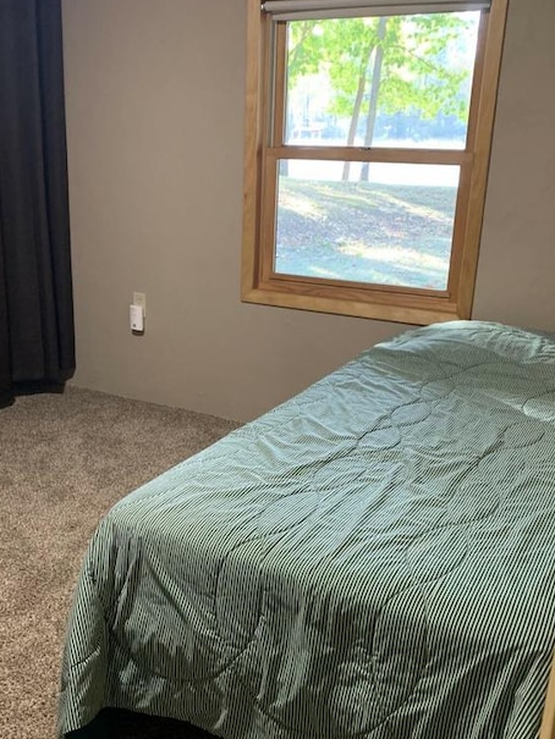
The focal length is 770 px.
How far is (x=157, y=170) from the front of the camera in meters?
3.53

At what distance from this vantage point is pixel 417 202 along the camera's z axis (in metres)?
3.17

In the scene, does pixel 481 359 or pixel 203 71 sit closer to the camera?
pixel 481 359

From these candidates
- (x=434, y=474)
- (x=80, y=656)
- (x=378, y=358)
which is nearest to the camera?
(x=80, y=656)

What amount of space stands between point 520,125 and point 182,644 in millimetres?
2269

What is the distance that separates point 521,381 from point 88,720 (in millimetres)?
1601

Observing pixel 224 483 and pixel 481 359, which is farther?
pixel 481 359

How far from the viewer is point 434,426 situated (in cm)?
200

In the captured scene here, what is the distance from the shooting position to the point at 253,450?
1.79m

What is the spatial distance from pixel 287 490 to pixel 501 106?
6.28ft

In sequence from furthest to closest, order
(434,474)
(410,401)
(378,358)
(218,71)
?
(218,71) > (378,358) > (410,401) > (434,474)

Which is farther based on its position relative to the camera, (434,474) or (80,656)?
(434,474)

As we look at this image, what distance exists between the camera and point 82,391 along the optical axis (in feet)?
12.9

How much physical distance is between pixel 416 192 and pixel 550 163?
518mm

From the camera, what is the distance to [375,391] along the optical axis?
7.49ft

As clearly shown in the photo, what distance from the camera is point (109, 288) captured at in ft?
12.4

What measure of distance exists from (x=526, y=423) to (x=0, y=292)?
2.46 m

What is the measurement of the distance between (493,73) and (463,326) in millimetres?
900

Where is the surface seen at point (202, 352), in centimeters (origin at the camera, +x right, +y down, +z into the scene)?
(-36, -8, 363)

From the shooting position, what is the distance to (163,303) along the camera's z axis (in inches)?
144

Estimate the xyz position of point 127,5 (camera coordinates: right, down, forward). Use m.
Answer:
(-0.65, -1.58, 3.41)

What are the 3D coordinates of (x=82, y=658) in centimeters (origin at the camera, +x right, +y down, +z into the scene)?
(-37, 55, 141)

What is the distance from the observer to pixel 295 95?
3285 mm
